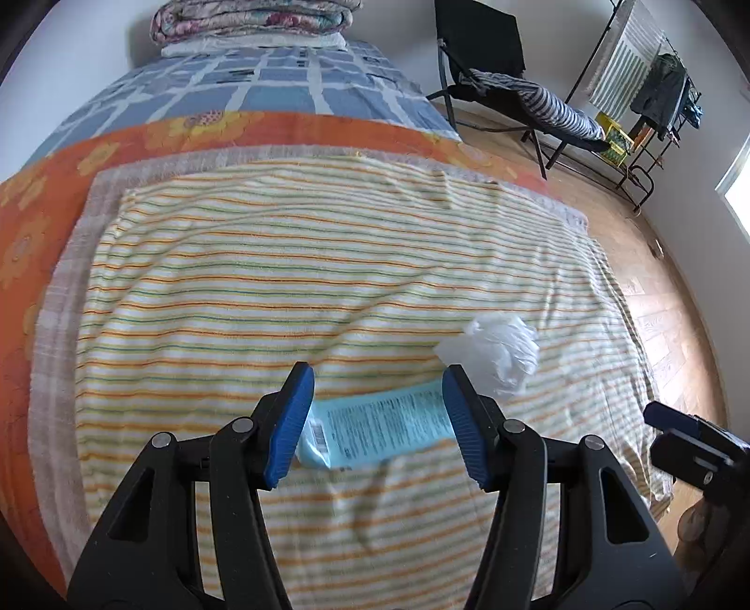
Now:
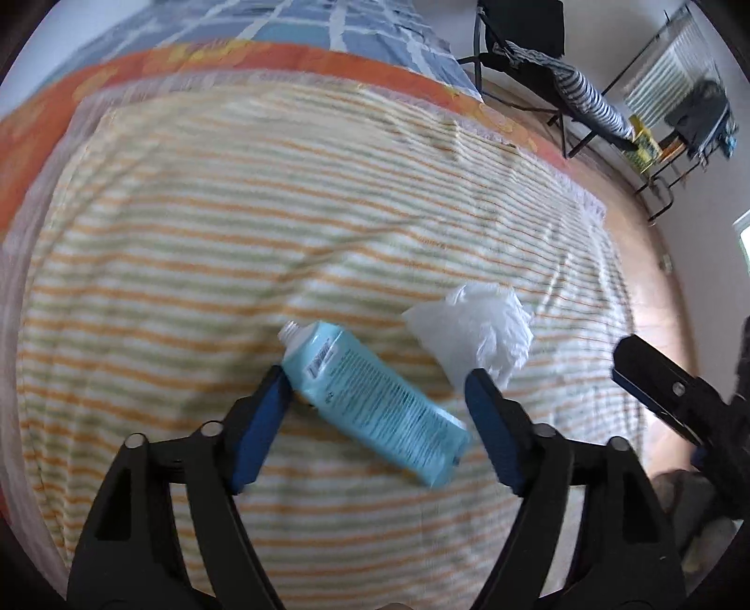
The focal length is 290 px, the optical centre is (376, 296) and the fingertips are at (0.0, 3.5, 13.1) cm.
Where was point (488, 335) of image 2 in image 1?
[503, 353]
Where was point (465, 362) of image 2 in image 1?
[488, 378]
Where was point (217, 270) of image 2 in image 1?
[276, 335]
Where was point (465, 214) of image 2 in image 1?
[466, 257]
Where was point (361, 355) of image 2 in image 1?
[405, 387]
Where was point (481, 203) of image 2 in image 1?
[477, 244]
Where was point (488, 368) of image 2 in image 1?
[507, 378]
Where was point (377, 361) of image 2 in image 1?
[418, 389]
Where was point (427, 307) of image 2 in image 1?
[451, 340]
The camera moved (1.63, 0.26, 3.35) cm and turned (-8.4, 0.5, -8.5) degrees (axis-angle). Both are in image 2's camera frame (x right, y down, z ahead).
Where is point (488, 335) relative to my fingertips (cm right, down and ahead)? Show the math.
Same point in image 1: (503, 353)
Lens distortion: small
Without the rotation = (503, 353) rotated by (8.4, -0.5, 8.5) degrees = (491, 327)
Disparity in y = 327 - 335 = -8 px, too small to triangulate
Estimated depth: about 11.6 cm
Right of the camera: about 4.8 cm
Down from the camera: about 1.7 cm
From the fingertips = (right, down, depth) - fingertips = (4.8, 1.7, 11.6) - (0.0, 3.5, 13.1) = (4.8, -1.8, -1.5) cm
If I closed now, would that point be between the fingertips? no
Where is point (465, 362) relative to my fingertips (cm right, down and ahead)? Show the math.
Same point in image 1: (488, 378)
Lens distortion: too large to triangulate
Estimated depth: about 11.9 cm
Right of the camera: about 3.9 cm
Down from the camera: about 2.9 cm
From the fingertips = (right, down, depth) - fingertips = (3.9, 2.9, 11.9) - (0.0, 3.5, 13.1) = (3.9, -0.6, -1.2) cm
If I closed now, would that point be between the fingertips? maybe
